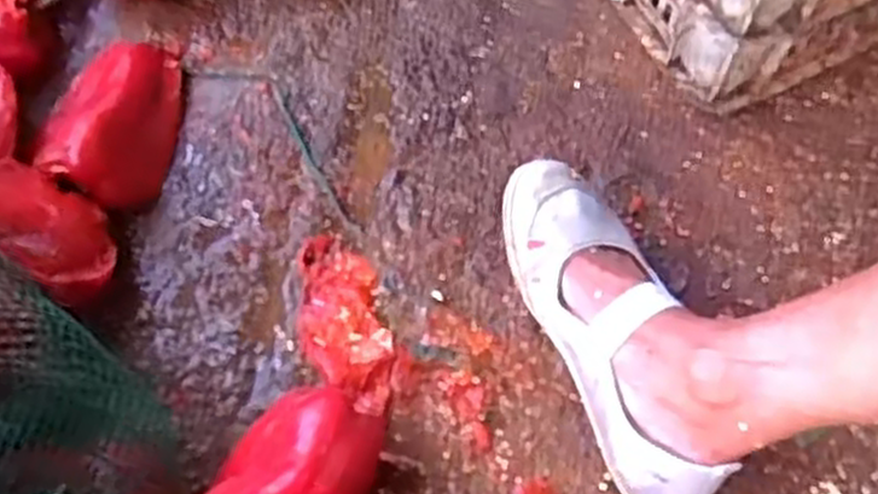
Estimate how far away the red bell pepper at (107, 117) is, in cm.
68.8
